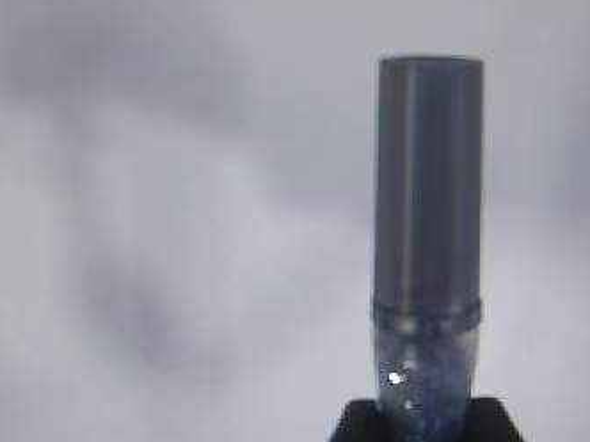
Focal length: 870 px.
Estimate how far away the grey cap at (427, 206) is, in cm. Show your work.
Actual size ≈ 3.1 cm
Edge pixels: (425, 327), (431, 58)
Size in the image = √((431 - 425)² + (327 - 58)²) = 269 px
Depth = focal length · actual size / size in the image = 870 · 3.1 / 269 = 10.0 cm
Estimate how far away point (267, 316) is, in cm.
17.3
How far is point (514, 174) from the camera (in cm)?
16.5
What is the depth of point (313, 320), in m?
0.17
